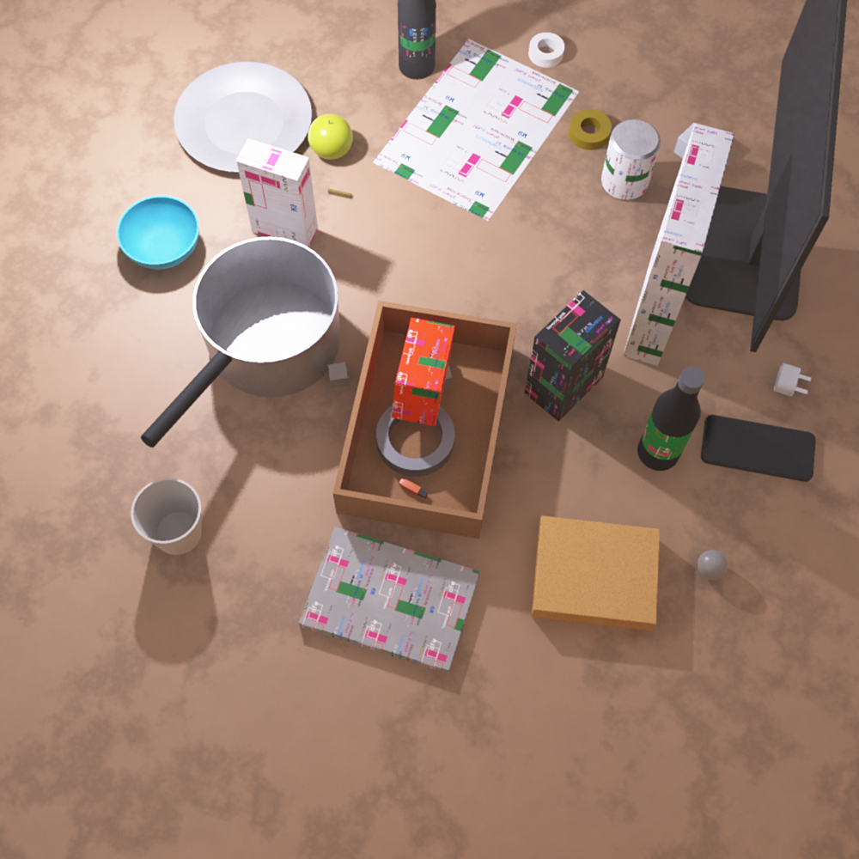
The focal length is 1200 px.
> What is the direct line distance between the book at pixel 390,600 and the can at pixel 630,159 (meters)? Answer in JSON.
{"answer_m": 0.74}
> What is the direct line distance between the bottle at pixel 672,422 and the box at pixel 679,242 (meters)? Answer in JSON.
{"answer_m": 0.23}
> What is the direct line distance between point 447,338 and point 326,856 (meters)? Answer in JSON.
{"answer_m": 0.69}
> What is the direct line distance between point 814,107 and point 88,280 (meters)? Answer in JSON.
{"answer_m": 1.05}
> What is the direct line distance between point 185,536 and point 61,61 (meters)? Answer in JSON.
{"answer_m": 0.91}
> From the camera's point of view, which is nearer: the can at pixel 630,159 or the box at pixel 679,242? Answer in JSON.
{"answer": "box"}
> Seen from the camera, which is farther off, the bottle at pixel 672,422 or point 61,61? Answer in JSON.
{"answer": "point 61,61"}
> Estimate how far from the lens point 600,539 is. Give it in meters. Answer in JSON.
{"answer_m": 1.60}
